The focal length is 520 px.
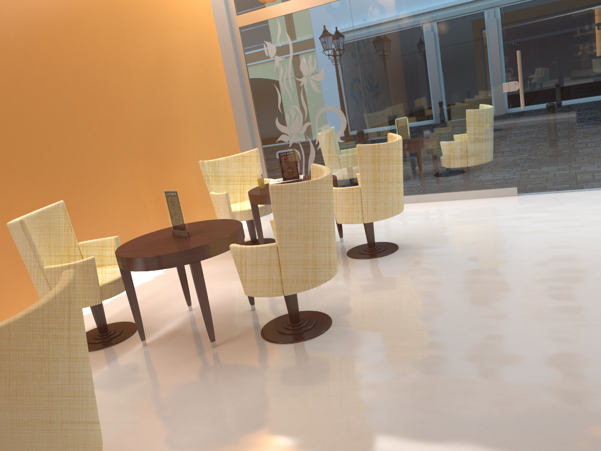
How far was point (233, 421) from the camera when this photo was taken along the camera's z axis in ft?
8.24

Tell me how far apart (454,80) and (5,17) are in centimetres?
441

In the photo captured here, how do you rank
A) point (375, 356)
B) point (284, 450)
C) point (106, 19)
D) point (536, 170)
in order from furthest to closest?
point (536, 170) → point (106, 19) → point (375, 356) → point (284, 450)

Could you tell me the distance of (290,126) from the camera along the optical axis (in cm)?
684

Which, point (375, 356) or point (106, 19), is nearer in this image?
point (375, 356)

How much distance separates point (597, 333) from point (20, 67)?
4627 millimetres

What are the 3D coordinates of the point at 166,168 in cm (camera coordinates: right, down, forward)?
(-151, -64, 586)

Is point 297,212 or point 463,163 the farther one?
point 463,163

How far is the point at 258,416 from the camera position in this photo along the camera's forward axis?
252cm

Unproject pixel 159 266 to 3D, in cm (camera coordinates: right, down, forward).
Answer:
(-86, 25, 318)

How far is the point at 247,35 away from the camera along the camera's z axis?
22.1ft

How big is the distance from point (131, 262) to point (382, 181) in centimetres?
212

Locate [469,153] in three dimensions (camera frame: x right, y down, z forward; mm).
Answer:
(1934, -821, 5945)

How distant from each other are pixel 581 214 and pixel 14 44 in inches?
203

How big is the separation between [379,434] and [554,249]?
2.52 metres

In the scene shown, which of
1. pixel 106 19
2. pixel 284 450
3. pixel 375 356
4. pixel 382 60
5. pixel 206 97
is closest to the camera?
pixel 284 450

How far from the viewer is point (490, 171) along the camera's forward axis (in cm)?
590

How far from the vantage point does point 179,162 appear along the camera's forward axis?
607 cm

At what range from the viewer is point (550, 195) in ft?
18.4

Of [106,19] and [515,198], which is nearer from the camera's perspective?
[106,19]

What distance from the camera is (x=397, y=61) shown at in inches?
237

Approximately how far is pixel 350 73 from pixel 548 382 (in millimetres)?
4706

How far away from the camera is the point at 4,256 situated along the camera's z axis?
4162mm
